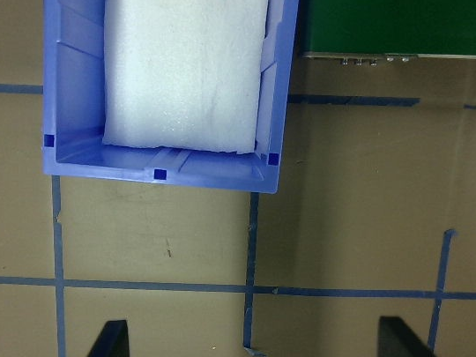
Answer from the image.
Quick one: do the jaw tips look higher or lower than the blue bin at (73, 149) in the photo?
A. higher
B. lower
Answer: B
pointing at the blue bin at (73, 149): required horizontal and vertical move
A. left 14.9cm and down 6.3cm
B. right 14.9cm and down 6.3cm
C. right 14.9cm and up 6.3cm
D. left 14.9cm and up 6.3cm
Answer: D
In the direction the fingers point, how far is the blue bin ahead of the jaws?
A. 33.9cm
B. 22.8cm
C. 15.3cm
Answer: B
